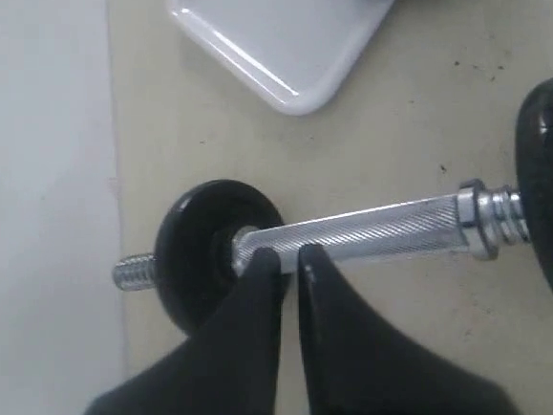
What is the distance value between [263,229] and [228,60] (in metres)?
0.139

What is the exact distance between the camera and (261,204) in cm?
29.2

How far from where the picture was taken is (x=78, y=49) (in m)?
0.398

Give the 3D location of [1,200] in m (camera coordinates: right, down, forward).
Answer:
(-0.193, -0.005, 0.336)

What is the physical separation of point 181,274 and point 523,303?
0.544 ft

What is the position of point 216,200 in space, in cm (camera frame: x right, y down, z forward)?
(-3.4, -0.4, 26.7)

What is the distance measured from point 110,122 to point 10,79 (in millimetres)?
87

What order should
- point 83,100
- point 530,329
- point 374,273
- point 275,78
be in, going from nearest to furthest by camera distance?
point 530,329 < point 374,273 < point 275,78 < point 83,100

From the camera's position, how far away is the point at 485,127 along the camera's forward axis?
0.237 metres

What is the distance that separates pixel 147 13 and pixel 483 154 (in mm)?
320

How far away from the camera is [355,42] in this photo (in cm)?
28.5

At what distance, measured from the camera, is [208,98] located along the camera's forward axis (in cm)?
36.2

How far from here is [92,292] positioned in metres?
0.384

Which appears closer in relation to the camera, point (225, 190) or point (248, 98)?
point (225, 190)

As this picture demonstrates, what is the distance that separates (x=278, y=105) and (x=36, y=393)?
0.852 feet

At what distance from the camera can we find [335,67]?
0.960 feet

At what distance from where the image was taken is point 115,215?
41.3cm

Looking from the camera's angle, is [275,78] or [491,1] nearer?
[491,1]

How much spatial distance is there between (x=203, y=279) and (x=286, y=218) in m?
0.076

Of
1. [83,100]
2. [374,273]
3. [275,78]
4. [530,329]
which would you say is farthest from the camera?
[83,100]

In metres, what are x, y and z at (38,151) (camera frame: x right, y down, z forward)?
(-0.181, -0.043, 0.361)

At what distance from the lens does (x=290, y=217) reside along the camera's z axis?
1.001 feet
